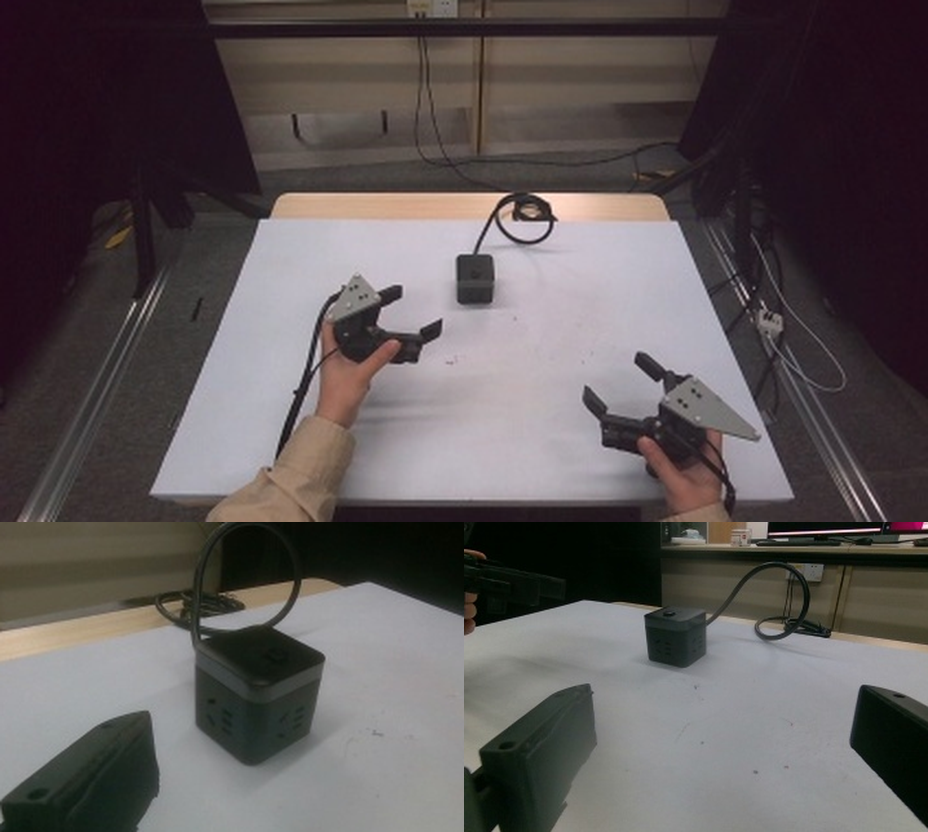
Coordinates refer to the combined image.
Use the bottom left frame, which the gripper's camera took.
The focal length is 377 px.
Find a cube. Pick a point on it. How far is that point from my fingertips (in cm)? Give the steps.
Where the fingertips would meet: pixel (321, 727), depth ≈ 11.4 cm
Cube: pixel (257, 700), depth ≈ 19.5 cm
Forward = object depth − fingertip depth = 19.5 − 11.4 = 8.1 cm
Right of the fingertips ≈ -2.6 cm
Down from the fingertips ≈ -0.8 cm
Straight-line distance = √(forward² + right² + down²) = √(8.1² + (-2.6)² + (-0.8)²) = 8.5 cm
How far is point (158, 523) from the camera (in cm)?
151.6
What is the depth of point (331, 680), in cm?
31.8
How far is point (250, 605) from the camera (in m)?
0.49
